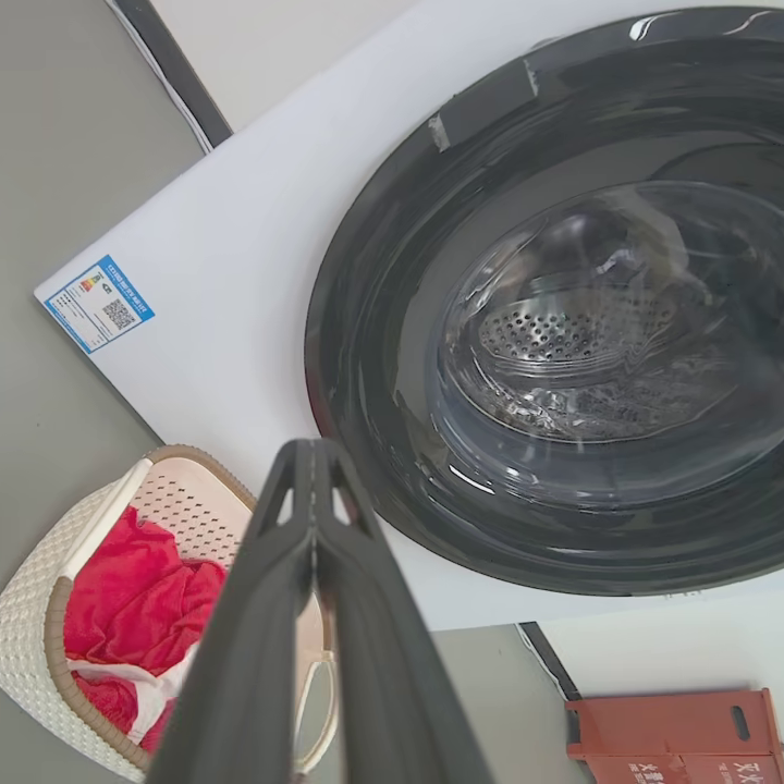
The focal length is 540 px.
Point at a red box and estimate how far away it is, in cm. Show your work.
Position in the image: (672, 738)
Edges: (578, 741), (777, 736)
Apparent span = sqrt((777 - 578)^2 + (741 - 736)^2) = 199 px
Actual span ≈ 43.9 cm
Distance from the camera = focal length * actual span / apparent span = 540 * 43.9 / 199 = 119.1 cm
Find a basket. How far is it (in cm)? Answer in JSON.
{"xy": [178, 486], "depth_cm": 52.4}
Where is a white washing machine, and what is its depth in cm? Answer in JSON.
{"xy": [595, 257], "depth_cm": 40.5}
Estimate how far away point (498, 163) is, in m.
0.339
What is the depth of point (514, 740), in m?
1.140
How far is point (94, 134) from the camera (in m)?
0.724
